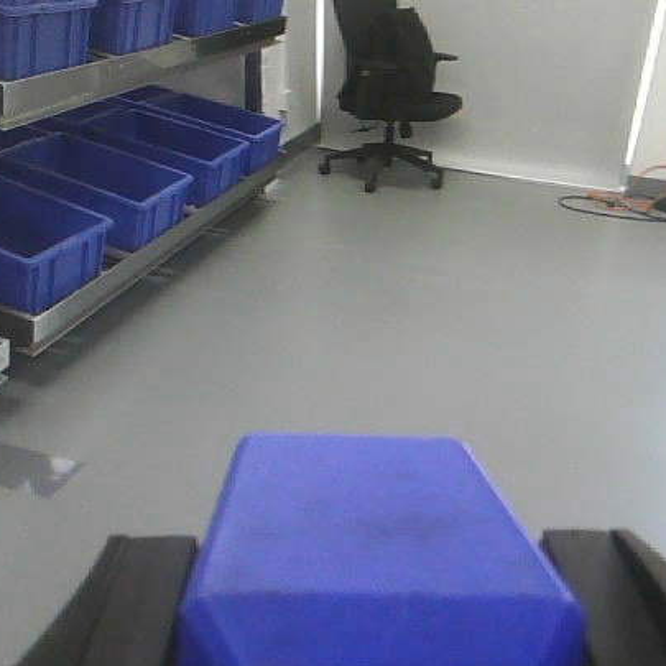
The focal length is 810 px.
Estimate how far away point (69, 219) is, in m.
2.135
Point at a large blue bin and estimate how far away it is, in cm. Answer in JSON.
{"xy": [379, 629], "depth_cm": 8.1}
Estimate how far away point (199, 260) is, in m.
2.921
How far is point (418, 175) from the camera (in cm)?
412.5
